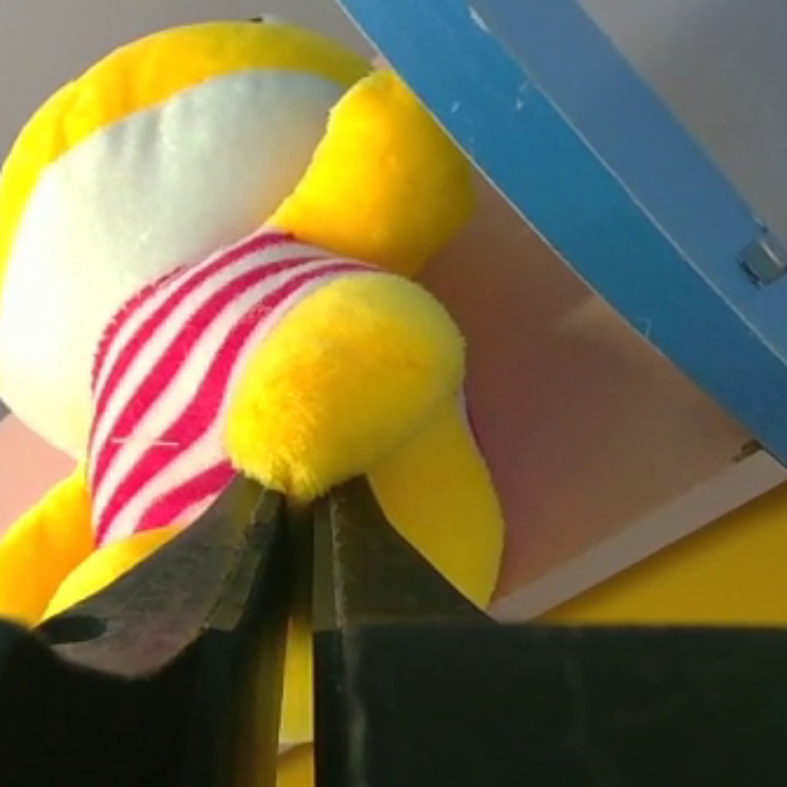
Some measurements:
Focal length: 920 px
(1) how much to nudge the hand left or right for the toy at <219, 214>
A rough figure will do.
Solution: Left by 2 cm
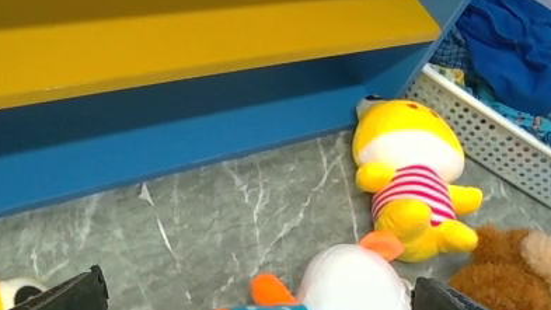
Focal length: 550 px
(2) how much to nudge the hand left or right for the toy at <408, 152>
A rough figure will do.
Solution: Right by 13 cm
